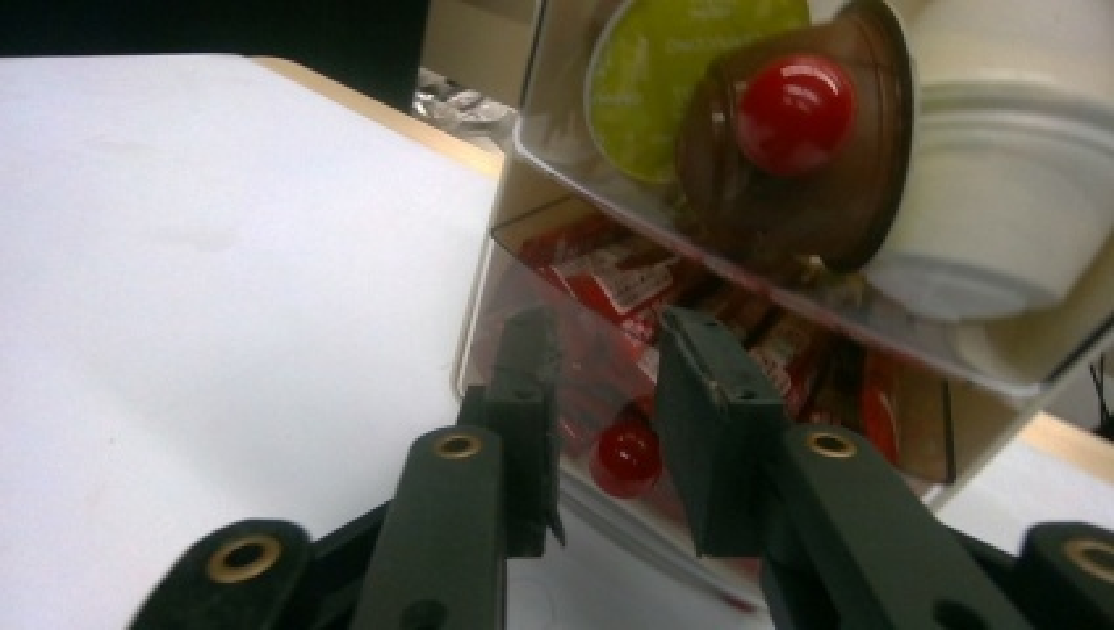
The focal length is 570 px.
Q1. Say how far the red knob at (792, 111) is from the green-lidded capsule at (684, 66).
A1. 4.3 centimeters

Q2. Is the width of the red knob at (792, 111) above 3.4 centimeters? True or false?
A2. false

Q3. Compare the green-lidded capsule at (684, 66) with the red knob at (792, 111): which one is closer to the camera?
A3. the red knob

